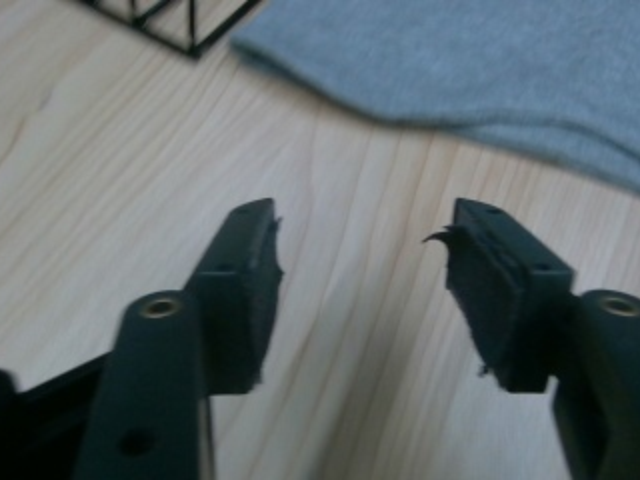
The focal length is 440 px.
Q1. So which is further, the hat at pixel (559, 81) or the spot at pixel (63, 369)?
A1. hat at pixel (559, 81)

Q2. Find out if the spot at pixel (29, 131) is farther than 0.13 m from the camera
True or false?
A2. True

